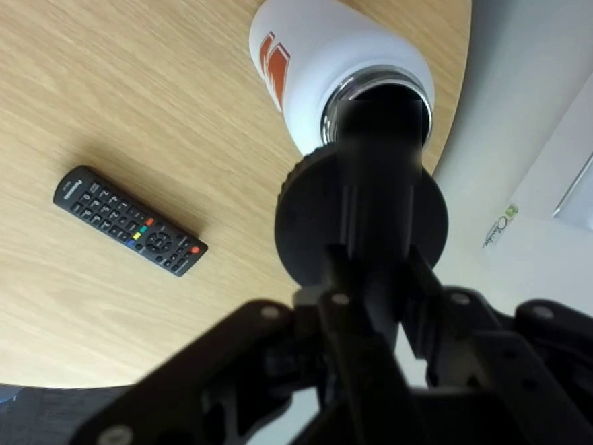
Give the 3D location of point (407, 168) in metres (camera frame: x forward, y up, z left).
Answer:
(0.153, 0.017, -0.034)

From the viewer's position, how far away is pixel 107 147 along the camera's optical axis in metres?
0.471

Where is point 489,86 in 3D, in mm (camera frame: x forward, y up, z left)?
(534, 145, -204)

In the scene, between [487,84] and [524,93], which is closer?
[524,93]

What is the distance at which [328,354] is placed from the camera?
0.103 meters

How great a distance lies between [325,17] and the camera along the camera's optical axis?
0.319 meters

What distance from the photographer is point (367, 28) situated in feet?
0.911

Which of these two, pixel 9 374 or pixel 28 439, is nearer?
pixel 9 374

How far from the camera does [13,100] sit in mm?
431

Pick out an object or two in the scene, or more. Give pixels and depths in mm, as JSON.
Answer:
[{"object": "lid", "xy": [306, 217], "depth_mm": 182}]

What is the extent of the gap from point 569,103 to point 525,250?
0.128m

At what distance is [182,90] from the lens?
1.504 ft

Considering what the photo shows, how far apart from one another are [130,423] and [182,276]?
1.523 ft

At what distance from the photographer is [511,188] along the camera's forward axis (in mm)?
463

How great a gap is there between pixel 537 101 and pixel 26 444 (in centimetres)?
181.2

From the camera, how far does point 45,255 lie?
1.695 ft

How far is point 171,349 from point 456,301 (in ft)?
1.809

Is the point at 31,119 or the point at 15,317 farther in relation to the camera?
the point at 15,317
